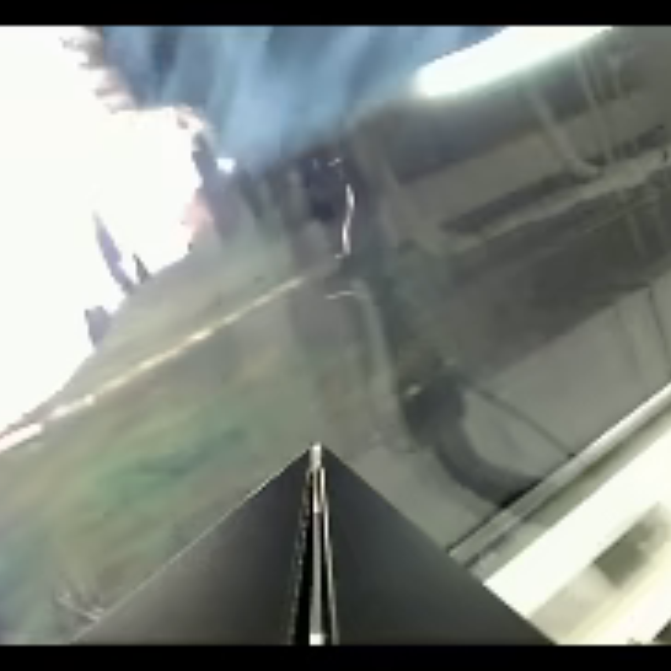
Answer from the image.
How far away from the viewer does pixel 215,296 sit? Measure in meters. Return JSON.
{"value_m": 0.527}
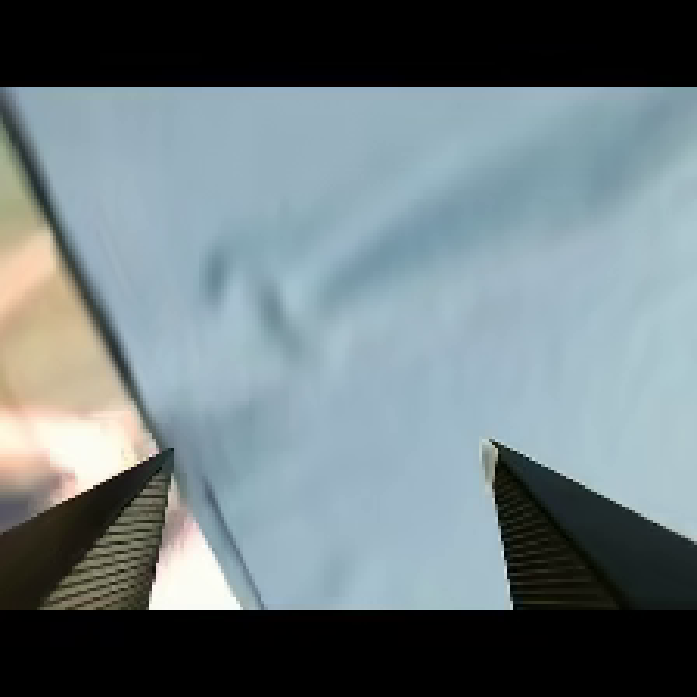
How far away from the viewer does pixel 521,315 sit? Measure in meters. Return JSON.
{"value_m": 0.297}
